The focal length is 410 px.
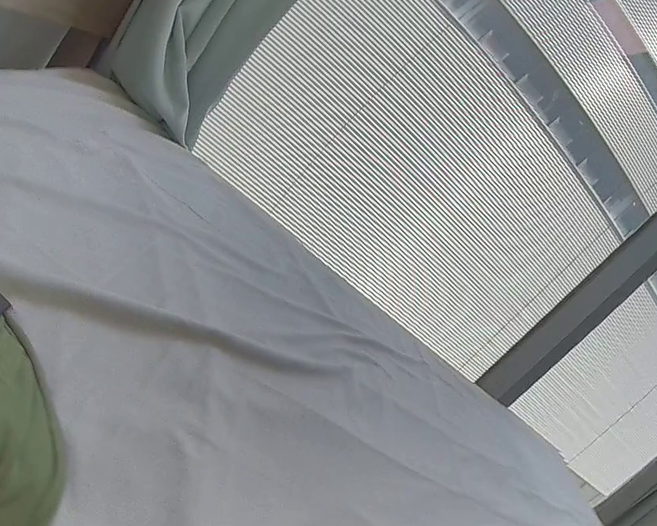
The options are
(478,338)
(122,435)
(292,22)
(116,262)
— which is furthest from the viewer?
(478,338)

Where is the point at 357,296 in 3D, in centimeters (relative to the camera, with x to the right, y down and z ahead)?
(7.5, 8.7, 111.9)

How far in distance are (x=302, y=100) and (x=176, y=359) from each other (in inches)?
34.86

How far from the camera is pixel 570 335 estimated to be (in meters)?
1.24

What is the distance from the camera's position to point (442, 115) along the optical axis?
1.16 m

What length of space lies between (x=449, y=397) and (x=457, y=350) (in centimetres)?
48.0

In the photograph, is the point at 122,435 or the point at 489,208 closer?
the point at 122,435

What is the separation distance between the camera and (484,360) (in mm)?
1418

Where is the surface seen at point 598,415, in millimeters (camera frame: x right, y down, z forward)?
(1082, 581, 1352)

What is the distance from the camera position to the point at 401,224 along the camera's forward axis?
4.121 feet

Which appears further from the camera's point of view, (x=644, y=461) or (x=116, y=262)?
(x=644, y=461)

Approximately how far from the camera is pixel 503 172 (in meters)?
1.22

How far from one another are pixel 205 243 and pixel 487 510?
65.8cm

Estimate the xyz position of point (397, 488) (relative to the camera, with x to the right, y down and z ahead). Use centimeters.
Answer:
(8.0, 28.9, 48.1)

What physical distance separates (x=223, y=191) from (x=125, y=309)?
2.066 ft

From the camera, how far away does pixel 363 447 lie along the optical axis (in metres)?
0.52

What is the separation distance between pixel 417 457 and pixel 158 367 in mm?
407

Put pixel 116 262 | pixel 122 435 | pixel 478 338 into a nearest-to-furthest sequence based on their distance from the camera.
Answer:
pixel 122 435 → pixel 116 262 → pixel 478 338

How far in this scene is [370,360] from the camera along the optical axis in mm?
797

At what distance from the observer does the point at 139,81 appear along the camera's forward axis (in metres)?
0.98

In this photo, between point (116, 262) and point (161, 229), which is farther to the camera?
point (161, 229)

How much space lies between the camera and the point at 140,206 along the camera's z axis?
66.3cm

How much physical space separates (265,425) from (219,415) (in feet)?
0.19
